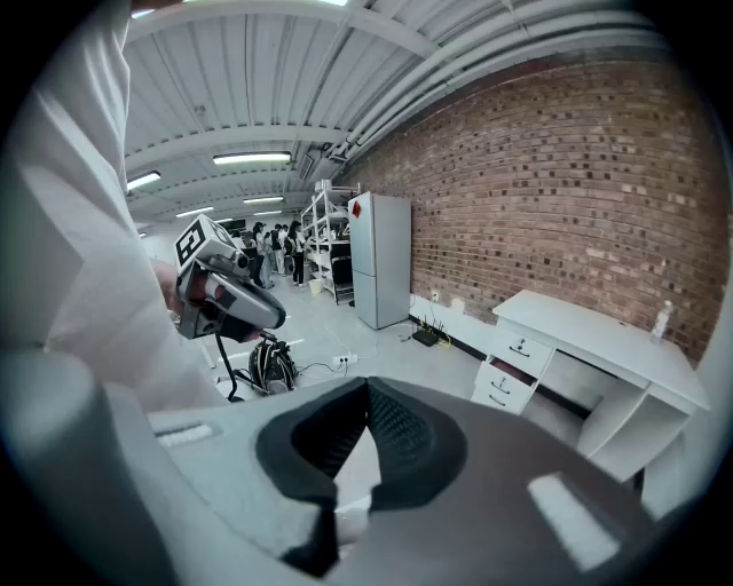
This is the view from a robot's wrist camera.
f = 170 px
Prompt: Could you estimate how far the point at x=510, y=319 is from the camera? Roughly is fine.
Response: about 0.7 m

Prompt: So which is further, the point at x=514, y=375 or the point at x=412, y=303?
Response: the point at x=412, y=303

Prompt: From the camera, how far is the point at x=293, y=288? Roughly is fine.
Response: about 3.9 m

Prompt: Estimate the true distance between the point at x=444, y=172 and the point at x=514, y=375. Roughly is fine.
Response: about 1.8 m

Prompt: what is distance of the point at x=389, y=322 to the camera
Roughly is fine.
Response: about 2.2 m

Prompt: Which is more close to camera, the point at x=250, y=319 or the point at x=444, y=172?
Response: the point at x=250, y=319

